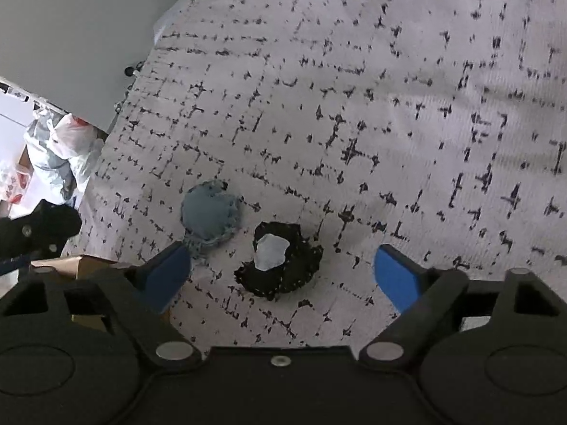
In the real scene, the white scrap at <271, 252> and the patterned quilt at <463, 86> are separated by 16.9 cm, point to point.
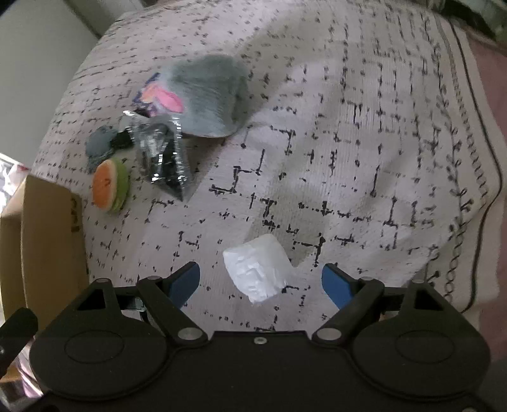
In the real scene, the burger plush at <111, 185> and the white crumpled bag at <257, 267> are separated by 17.5 cm, point to point.
